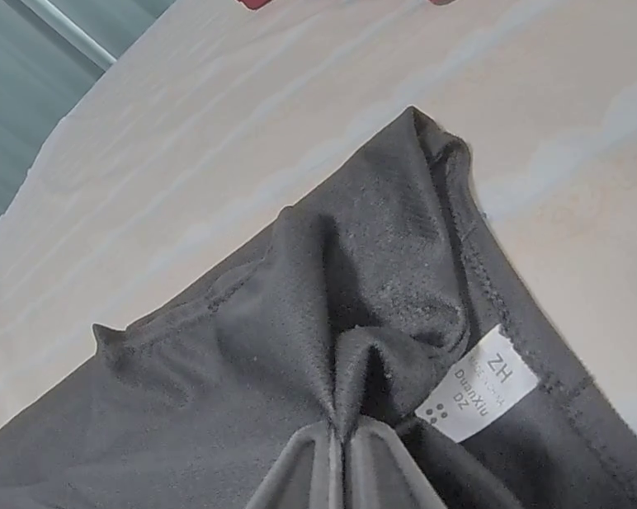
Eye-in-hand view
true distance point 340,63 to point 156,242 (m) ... 0.160
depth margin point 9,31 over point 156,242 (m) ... 1.054
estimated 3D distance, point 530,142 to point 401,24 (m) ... 0.126
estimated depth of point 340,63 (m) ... 0.230
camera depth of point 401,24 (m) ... 0.212
